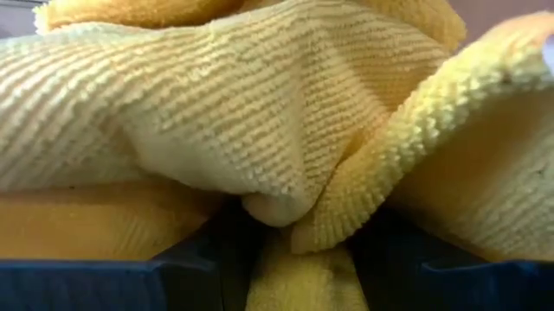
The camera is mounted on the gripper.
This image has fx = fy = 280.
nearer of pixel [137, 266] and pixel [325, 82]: pixel [137, 266]
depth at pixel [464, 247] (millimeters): 71
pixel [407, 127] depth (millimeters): 60
